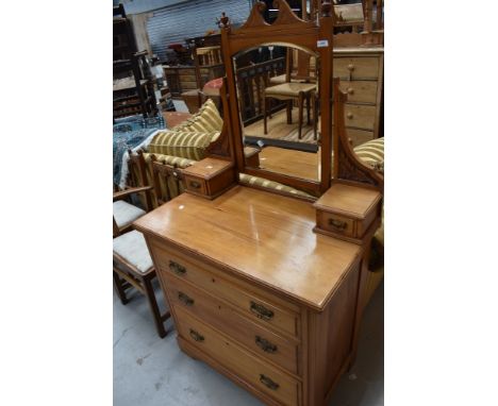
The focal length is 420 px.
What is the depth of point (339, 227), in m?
1.574
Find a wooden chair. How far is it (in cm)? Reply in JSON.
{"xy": [134, 263], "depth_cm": 228.0}
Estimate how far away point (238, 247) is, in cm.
161.1
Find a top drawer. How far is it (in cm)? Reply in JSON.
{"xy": [229, 290], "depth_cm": 167.2}
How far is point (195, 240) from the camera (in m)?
1.675
